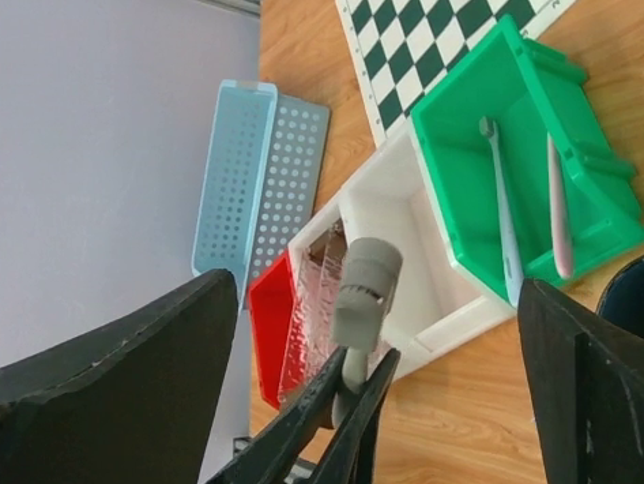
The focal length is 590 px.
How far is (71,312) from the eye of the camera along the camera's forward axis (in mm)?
860

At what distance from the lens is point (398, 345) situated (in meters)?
0.529

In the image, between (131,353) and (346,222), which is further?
(346,222)

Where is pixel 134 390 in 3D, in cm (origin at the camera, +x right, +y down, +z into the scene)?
(-2.8, 2.3, 9.6)

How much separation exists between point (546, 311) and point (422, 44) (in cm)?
54.2

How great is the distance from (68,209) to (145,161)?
12.7 cm

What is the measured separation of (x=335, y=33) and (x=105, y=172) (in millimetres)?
396

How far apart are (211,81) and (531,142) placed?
656 millimetres

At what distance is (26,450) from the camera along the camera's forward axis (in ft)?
0.230

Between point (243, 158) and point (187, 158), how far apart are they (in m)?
0.096

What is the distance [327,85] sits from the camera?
2.544ft

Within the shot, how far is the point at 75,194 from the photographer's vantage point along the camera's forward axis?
2.868 ft

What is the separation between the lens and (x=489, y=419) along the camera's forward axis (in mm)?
496

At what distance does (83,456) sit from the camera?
8.2cm

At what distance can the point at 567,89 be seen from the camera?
402mm

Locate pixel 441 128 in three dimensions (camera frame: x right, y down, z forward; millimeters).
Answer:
(102, -96, 483)

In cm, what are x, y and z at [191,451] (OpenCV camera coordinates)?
(-2.5, 4.1, 12.1)

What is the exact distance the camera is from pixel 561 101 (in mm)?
385

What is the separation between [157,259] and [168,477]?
2.754 feet

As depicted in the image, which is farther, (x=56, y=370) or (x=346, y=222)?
(x=346, y=222)

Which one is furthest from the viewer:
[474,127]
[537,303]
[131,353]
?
[474,127]

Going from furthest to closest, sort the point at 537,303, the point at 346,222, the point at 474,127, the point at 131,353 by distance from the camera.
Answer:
the point at 346,222 → the point at 474,127 → the point at 537,303 → the point at 131,353

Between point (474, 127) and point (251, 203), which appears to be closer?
point (474, 127)
